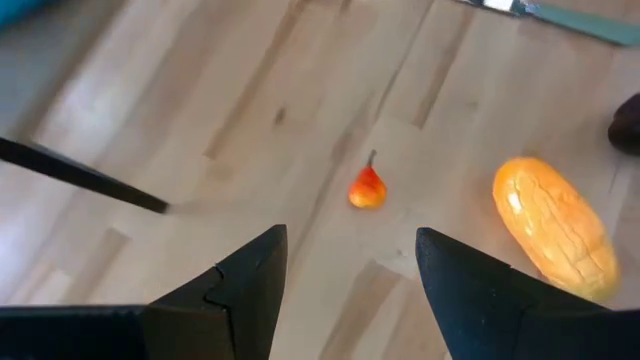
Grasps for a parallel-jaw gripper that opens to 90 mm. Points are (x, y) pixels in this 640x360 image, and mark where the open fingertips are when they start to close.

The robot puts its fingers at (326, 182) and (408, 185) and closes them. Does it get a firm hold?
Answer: Yes

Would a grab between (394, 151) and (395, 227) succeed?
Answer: No

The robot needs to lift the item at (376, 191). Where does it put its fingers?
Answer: [[340, 182], [397, 199]]

